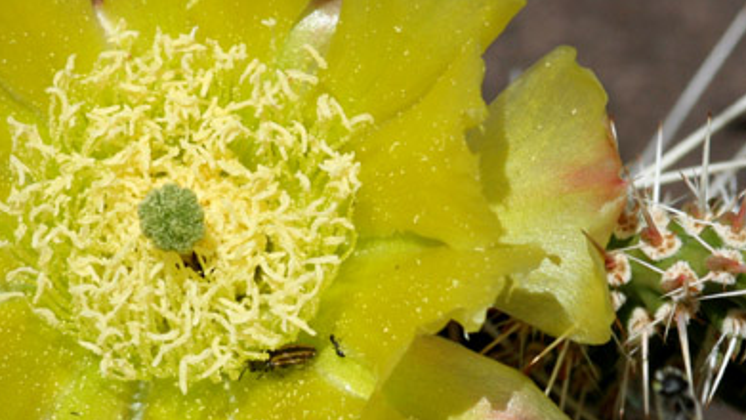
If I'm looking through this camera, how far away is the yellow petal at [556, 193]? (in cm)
15.4 cm
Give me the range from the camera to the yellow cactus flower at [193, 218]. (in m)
0.169 m
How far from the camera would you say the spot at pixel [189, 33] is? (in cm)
17.4 cm
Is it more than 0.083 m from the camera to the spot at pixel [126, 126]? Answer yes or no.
yes
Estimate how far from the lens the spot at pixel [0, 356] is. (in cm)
16.4 cm
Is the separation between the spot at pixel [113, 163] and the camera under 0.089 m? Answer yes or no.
no
